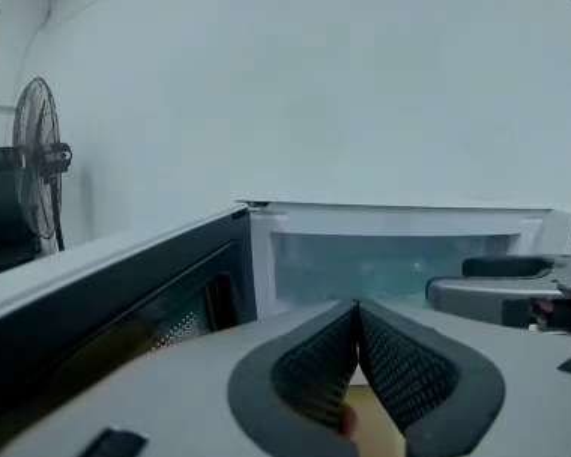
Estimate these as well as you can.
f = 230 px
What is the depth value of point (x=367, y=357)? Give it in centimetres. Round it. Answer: Depth: 10 centimetres.
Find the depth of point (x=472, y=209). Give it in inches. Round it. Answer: About 7 inches from the camera.
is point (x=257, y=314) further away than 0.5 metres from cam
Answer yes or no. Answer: No.
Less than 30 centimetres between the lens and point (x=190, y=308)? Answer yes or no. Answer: Yes.
